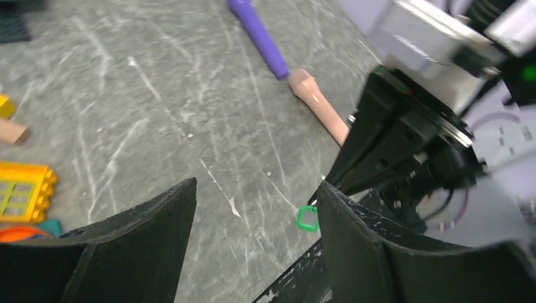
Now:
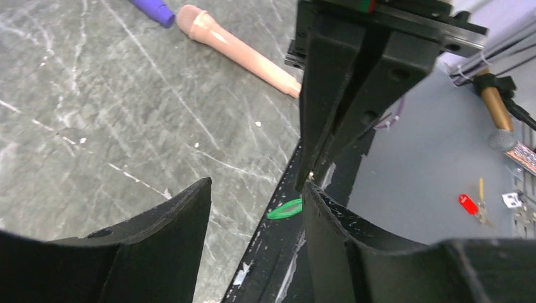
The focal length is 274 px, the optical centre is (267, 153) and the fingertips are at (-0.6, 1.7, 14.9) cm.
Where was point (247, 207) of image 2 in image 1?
[290, 243]
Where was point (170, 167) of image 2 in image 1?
[242, 182]
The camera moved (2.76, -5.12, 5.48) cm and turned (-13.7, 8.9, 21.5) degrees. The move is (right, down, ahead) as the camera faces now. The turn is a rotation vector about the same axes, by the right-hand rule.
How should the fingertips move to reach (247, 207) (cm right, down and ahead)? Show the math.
Match in image 1: (290, 243)
Lens distortion: small
With the camera's turn undone = (290, 243) rotated by (13.7, -8.9, -21.5) degrees = (266, 169)
Disparity in y = 169 - 207 = -38 px
Pixels from centre = 169 - 153 = 16 px
Depth = (focal length * move down - pixels from centre * move ahead) / disparity = (274 * (-5.12) - 16 * 5.48) / (-38) = (-1402.88 - 87.68) / (-38) = -1490.56 / (-38) = 39.2 cm
Right of the camera ≈ -2.8 cm
Down from the camera ≈ 7.9 cm
From the fingertips = (right, down, depth) - fingertips = (-2.8, 7.9, 39.2) - (-0.6, 1.7, 14.9) = (-2.2, 6.2, 24.3) cm
Between the fingers? no
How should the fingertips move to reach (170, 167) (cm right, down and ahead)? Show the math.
Match in image 1: (242, 182)
Lens distortion: small
With the camera's turn undone = (242, 182) rotated by (13.7, -8.9, -21.5) degrees = (199, 133)
Disparity in y = 133 - 167 = -34 px
Pixels from centre = 133 - 153 = -20 px
Depth = (focal length * move down - pixels from centre * move ahead) / disparity = (274 * (-5.12) - (-20) * 5.48) / (-34) = (-1402.88 - (-109.6)) / (-34) = -1293.28 / (-34) = 38.0 cm
Right of the camera = (x - centre x) * depth / focal length = (170 - 267) * 38.0 / 274 = -13.5 cm
Down from the camera = (y - centre y) * depth / focal length = (167 - 153) * 38.0 / 274 = 1.9 cm
From the fingertips = (right, down, depth) - fingertips = (-13.5, 1.9, 38.0) - (-0.6, 1.7, 14.9) = (-12.9, 0.2, 23.1) cm
Between the fingers? no
